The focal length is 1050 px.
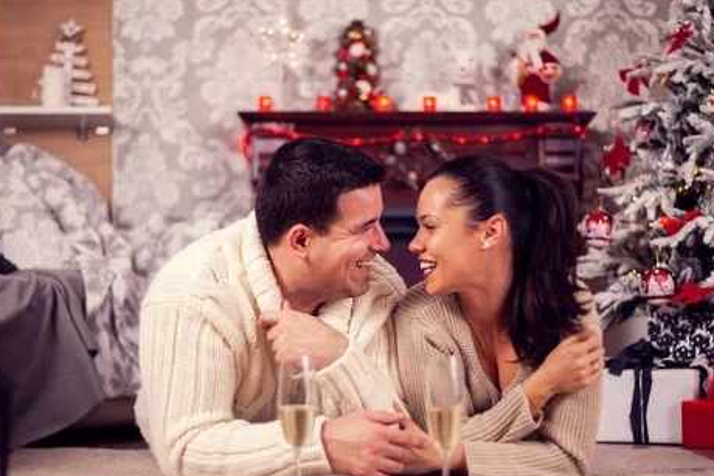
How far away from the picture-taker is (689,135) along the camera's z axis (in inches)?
150

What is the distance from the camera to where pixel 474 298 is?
216cm

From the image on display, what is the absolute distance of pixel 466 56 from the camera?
15.6 ft

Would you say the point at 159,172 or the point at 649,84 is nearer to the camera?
the point at 649,84

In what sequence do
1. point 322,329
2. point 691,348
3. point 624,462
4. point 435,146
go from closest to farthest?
point 322,329, point 624,462, point 691,348, point 435,146

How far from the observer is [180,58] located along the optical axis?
194 inches

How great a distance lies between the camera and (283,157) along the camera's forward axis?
211 centimetres

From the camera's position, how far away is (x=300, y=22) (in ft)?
16.2

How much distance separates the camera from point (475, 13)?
16.2 ft

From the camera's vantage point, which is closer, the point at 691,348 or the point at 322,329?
the point at 322,329

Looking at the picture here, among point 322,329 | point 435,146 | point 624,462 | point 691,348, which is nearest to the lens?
point 322,329

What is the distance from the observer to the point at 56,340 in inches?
121

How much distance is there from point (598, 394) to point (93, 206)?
9.70 feet

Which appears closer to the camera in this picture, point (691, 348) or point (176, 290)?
point (176, 290)

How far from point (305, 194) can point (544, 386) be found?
0.60 meters

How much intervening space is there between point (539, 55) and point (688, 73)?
1.00 metres

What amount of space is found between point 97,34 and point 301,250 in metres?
3.19

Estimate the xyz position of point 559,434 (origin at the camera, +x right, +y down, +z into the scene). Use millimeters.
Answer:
(408, 397, 2099)

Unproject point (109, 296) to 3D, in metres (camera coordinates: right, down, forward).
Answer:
(-0.82, 0.20, 3.48)

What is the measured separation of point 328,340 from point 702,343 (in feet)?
6.86

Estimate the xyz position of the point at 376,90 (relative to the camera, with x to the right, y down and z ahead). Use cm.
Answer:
(9, -68, 483)

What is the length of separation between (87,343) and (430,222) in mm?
1470

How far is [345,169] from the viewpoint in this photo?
2075 millimetres
